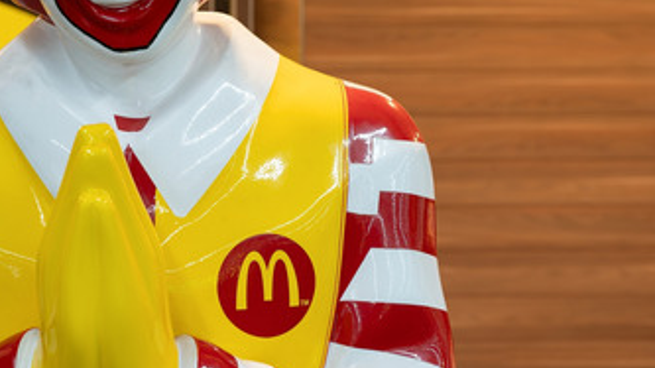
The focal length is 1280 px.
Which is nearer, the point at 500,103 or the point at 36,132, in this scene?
the point at 36,132

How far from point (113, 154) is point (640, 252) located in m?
3.67

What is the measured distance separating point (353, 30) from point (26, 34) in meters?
3.01

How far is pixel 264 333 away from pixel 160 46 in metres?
0.29

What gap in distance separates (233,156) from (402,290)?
209 millimetres

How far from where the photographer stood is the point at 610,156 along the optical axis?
4416 mm

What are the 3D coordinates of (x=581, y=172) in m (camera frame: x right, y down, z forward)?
(0.85, -0.04, 4.41)

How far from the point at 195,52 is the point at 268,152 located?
0.41ft

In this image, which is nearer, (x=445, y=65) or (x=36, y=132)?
(x=36, y=132)

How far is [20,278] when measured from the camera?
1.20m

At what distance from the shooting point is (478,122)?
4.36 meters

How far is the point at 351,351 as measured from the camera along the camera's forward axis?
4.11ft

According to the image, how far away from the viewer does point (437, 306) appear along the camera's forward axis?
1.29m

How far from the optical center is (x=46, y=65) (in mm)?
1251

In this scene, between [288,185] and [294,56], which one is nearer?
[288,185]

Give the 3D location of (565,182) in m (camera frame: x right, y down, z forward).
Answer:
(0.79, -0.01, 4.40)

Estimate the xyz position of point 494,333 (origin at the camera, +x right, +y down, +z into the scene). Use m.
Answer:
(0.56, 0.50, 4.44)

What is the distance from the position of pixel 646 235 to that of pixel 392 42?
1.08 m

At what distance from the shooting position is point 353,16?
4257 mm

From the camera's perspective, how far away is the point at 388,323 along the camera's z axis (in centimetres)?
126

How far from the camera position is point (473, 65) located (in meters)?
4.32
